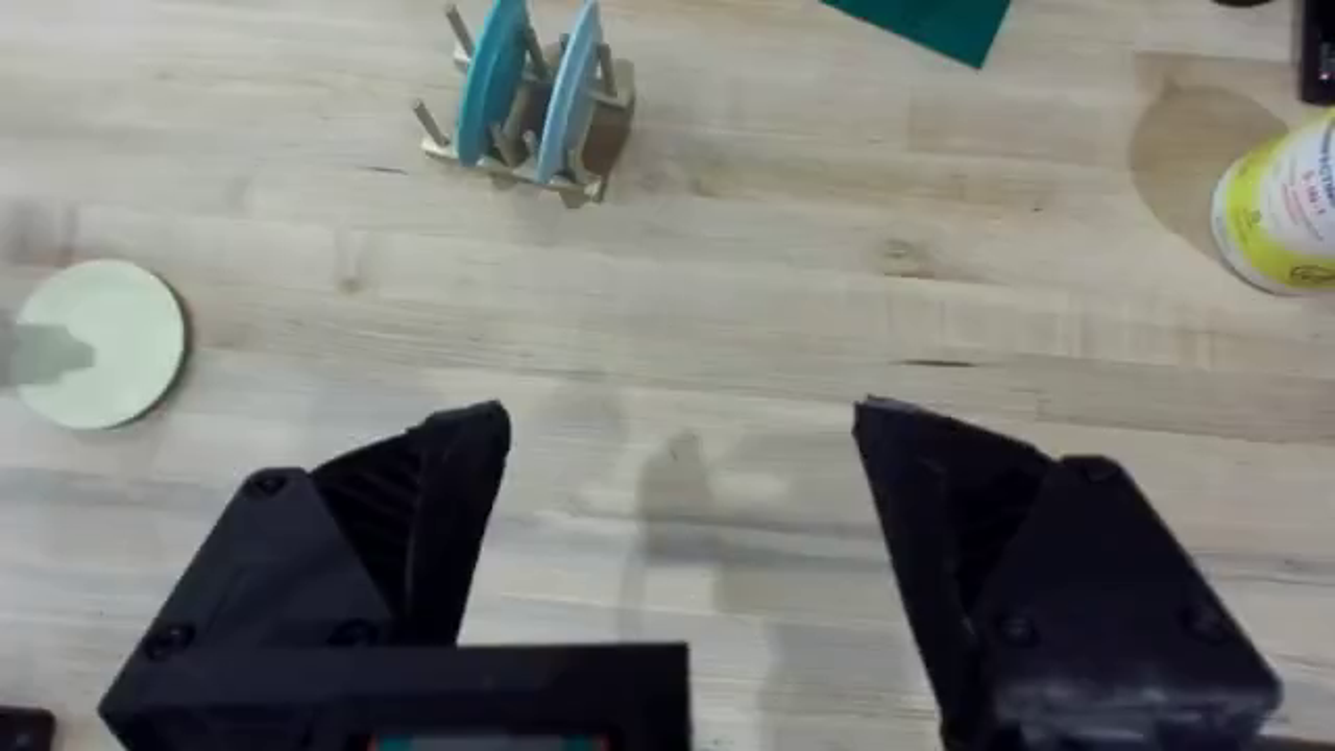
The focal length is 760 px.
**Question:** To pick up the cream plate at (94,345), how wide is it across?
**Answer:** 11.9 cm

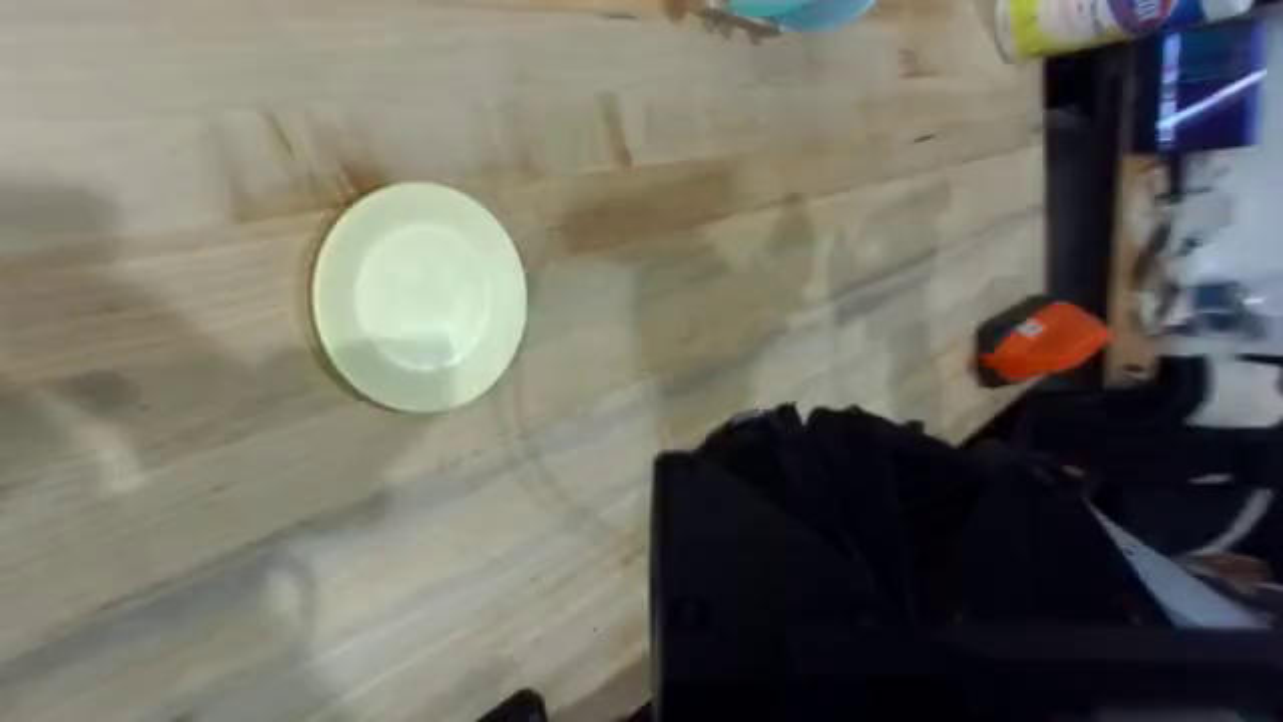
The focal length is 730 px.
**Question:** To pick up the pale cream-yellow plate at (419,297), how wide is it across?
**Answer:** 11.4 cm

